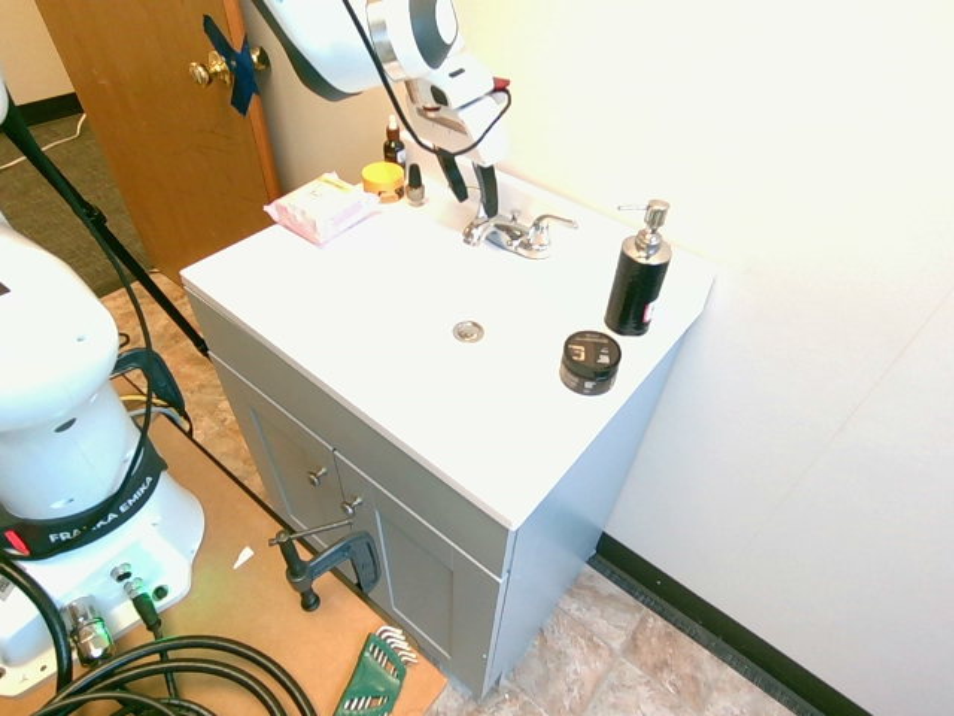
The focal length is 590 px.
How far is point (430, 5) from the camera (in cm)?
60.9
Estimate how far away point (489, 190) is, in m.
0.81
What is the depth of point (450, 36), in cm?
65.0
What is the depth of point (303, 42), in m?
0.62
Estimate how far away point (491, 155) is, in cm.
73.9
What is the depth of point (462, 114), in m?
0.71
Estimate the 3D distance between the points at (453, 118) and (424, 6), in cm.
16.3
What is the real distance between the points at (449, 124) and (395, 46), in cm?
16.7
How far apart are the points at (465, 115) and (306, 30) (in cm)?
19.6
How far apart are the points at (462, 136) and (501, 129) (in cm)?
5.6
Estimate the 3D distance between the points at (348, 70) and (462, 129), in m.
0.16
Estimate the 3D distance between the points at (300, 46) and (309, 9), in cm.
3.8
